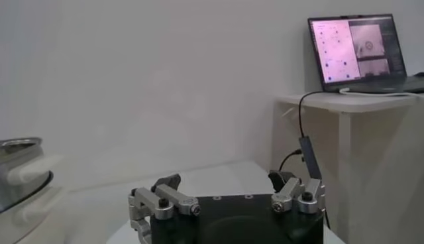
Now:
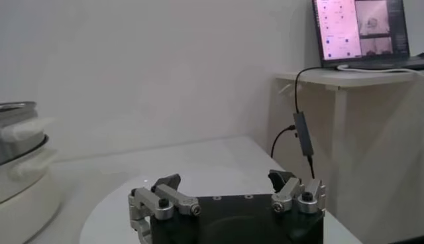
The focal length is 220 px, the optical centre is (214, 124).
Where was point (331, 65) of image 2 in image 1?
[332, 88]
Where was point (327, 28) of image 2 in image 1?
[325, 52]
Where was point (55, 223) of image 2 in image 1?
out of view
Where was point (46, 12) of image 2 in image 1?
[53, 48]
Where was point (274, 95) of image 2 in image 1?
[277, 119]
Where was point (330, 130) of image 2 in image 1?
[335, 152]
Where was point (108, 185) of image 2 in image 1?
[113, 221]
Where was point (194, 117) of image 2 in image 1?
[198, 144]
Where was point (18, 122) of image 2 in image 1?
[24, 163]
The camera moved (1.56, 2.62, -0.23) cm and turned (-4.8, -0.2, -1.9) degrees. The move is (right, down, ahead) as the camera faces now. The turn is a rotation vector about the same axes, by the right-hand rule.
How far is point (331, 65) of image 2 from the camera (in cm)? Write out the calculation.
In image 1: (332, 88)
Lens distortion: small
Corrected for the turn = (332, 88) rotated by (4.8, 0.2, 1.9) degrees = (336, 73)
Disparity in y = 73 − 65 = 8 px, too small to triangulate
Depth by eye ≈ 72.9 cm
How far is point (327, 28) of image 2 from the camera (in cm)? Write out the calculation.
In image 1: (325, 52)
Lens distortion: small
Corrected for the turn = (325, 52) rotated by (4.8, 0.2, 1.9) degrees = (332, 35)
Disparity in y = 35 − 28 = 7 px, too small to triangulate
Depth by eye ≈ 73.1 cm
